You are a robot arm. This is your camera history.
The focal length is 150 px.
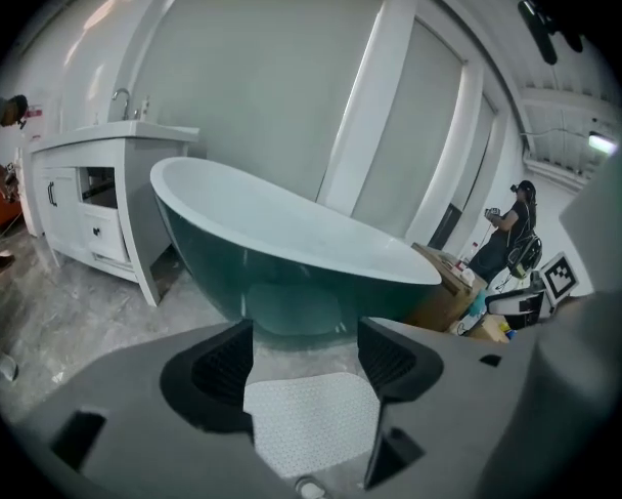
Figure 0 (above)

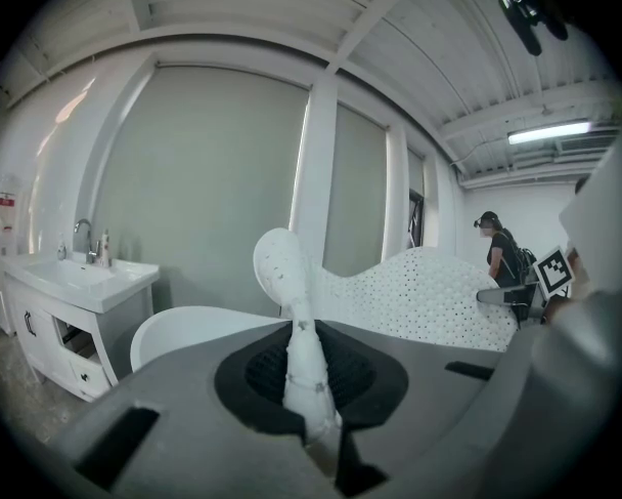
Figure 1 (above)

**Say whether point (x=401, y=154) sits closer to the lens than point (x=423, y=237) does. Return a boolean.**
true

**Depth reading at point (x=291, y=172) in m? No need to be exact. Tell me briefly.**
That's 1.08 m.

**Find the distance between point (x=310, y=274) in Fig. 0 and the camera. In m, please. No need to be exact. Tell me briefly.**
0.28 m.

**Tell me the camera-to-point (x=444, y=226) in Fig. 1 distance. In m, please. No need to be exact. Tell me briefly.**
That's 1.81 m.

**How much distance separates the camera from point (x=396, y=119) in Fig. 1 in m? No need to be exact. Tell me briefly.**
1.35 m from the camera.

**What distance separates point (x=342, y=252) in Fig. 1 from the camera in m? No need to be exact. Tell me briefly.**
That's 1.34 m.

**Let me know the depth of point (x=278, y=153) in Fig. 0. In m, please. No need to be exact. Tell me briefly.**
The camera is 0.86 m from point (x=278, y=153) in Fig. 0.

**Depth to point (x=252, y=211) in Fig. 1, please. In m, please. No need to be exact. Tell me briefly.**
0.99 m from the camera.

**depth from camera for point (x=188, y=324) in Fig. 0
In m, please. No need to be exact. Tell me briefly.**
It's roughly 0.57 m from the lens.

